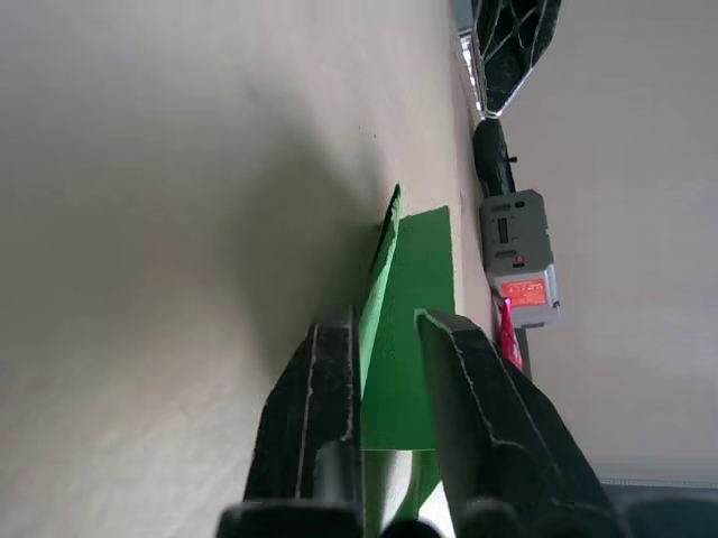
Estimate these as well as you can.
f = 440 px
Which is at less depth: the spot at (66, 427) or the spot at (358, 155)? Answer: the spot at (66, 427)
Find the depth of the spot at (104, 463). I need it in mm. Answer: 77 mm
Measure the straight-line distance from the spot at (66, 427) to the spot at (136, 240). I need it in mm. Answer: 36 mm
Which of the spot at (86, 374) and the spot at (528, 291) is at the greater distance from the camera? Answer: the spot at (528, 291)
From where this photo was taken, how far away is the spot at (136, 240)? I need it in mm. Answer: 89 mm
